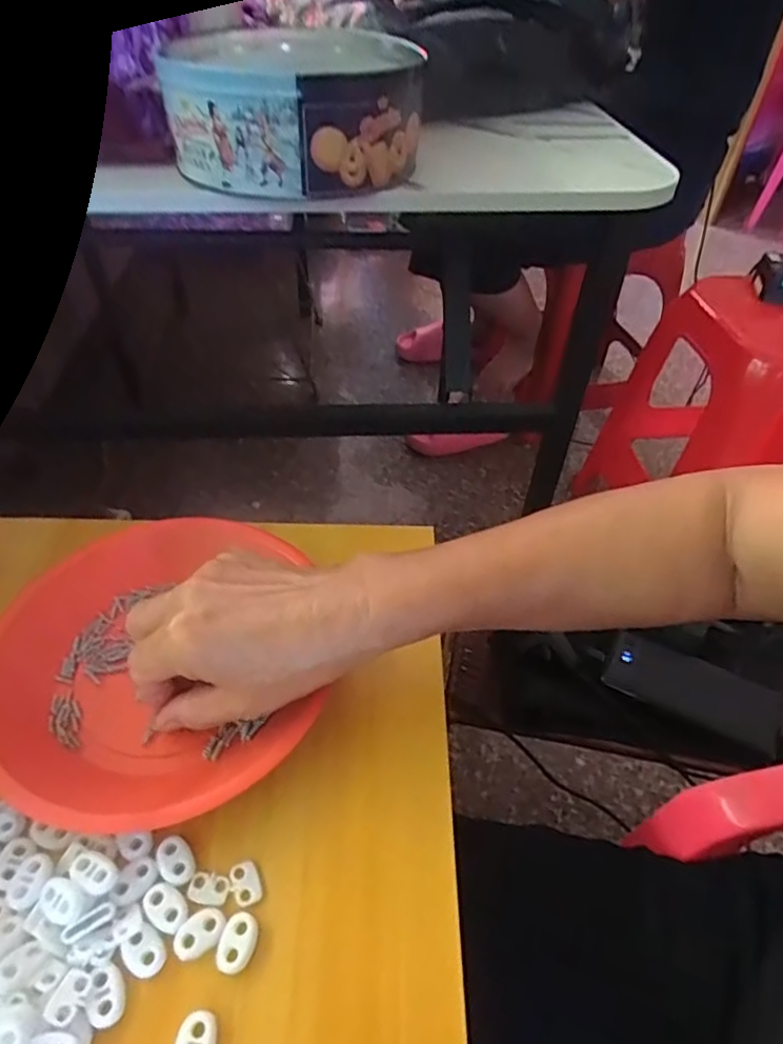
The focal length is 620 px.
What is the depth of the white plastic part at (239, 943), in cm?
27.1
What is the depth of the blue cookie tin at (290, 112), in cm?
47.8
